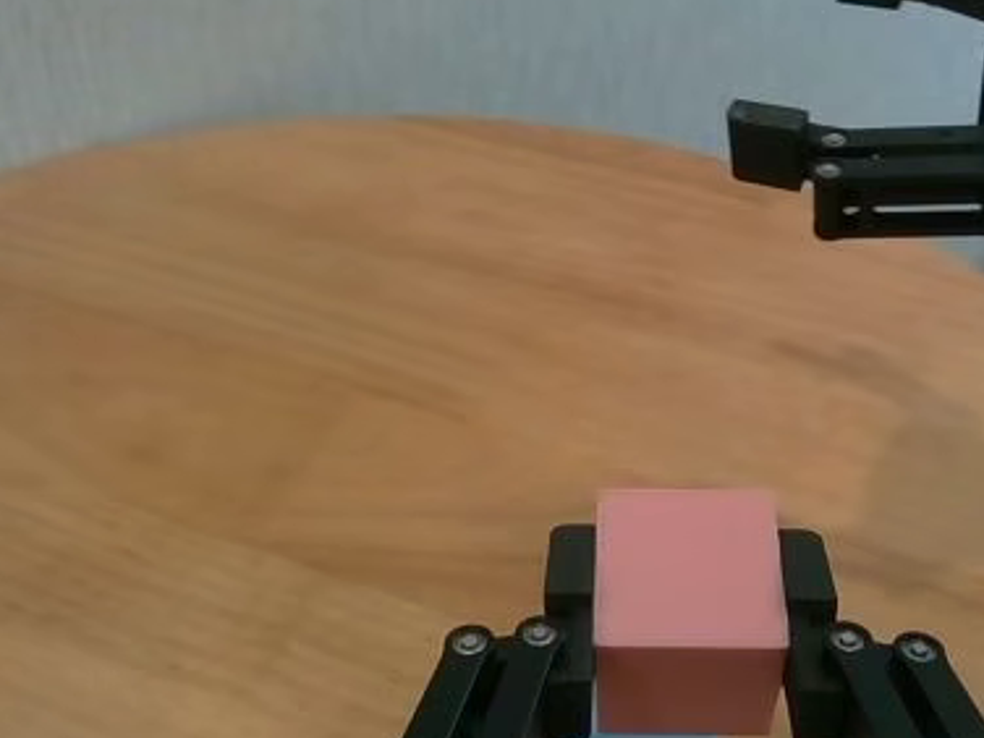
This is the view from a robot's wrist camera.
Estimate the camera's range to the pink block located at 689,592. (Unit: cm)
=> It's about 16.2 centimetres away.
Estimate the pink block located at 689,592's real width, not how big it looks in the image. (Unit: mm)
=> About 29 millimetres.
